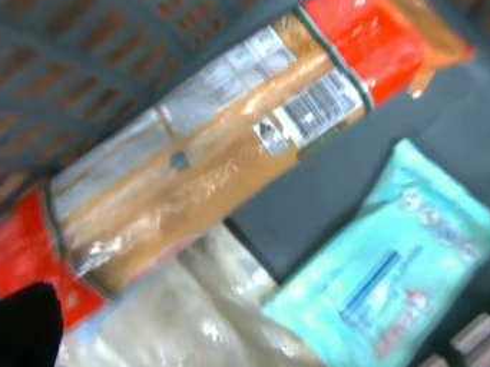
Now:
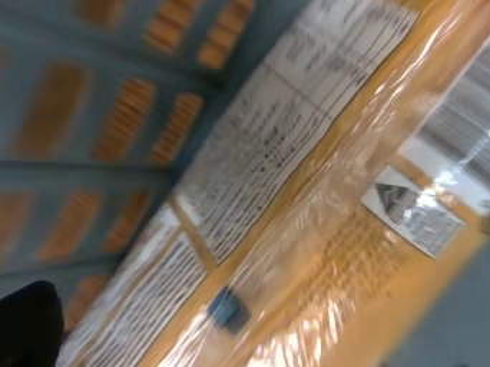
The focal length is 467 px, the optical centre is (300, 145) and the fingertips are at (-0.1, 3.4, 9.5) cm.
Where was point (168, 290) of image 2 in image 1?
[148, 147]
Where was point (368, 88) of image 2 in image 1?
[269, 82]
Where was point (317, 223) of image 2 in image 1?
[231, 132]
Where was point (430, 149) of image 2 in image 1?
[285, 115]
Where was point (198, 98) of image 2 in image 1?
[179, 57]
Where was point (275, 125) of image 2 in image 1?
[222, 85]
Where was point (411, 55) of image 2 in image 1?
[290, 75]
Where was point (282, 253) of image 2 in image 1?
[212, 141]
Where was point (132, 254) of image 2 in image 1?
[124, 128]
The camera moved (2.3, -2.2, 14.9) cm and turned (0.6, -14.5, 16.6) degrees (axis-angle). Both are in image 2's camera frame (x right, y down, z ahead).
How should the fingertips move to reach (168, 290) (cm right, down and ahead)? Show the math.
In image 1: (148, 147)
Lens distortion: small
Corrected for the turn = (148, 147) rotated by (-0.6, 14.5, -16.6) degrees = (277, 176)
Shift in y = 176 − 290 = -114 px
Pixels from centre = 176 − 145 = 31 px
Depth = (focal length × move down − pixels from centre × move ahead) / shift = (467 × (-2.2) − 31 × 14.9) / (-114) = (-1027.4 − 461.9) / (-114) = -1489.3 / (-114) = 13.1 cm
Right of the camera = (x − centre x) × depth / focal length = (168 − 300) × 13.1 / 467 = -3.7 cm
Down from the camera = (y − centre y) × depth / focal length = (290 − 145) × 13.1 / 467 = 4.1 cm
From the fingertips = (right, down, depth) − fingertips = (-3.7, 4.1, 13.1) − (-0.1, 3.4, 9.5) = (-3.6, 0.7, 3.6) cm
Would closing now pinch that exact spot? no
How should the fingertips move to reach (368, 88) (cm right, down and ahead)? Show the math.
In image 1: (269, 82)
Lens distortion: small
Corrected for the turn = (269, 82) rotated by (-0.6, 14.5, -16.6) degrees = (370, 81)
Shift in y = 81 − 88 = -7 px, too small to triangulate
Depth by eye ≈ 11.8 cm
Right of the camera = (x − centre x) × depth / focal length = (368 − 300) × 11.8 / 467 = 1.7 cm
Down from the camera = (y − centre y) × depth / focal length = (88 − 145) × 11.8 / 467 = -1.4 cm
From the fingertips = (right, down, depth) − fingertips = (1.7, -1.4, 11.8) − (-0.1, 3.4, 9.5) = (1.8, -4.8, 2.3) cm
Would closing now pinch that exact spot? no
